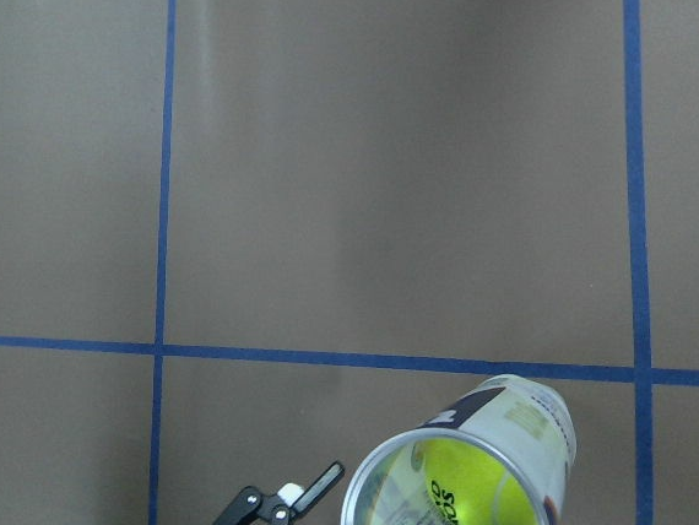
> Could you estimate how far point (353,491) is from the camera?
26.9 centimetres
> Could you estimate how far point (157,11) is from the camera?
55.7 centimetres
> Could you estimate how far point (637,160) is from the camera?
37.3 centimetres
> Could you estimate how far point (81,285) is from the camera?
57.5 centimetres
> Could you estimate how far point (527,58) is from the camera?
40.7 centimetres
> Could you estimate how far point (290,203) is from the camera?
48.1 centimetres
